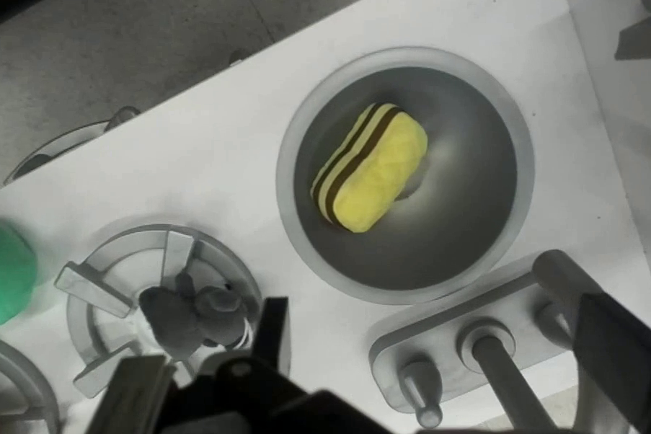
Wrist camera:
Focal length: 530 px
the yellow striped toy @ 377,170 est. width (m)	0.053
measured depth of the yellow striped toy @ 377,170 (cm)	34.8
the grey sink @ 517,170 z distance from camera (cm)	35.1
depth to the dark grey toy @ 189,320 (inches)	12.9
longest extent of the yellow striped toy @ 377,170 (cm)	8.7
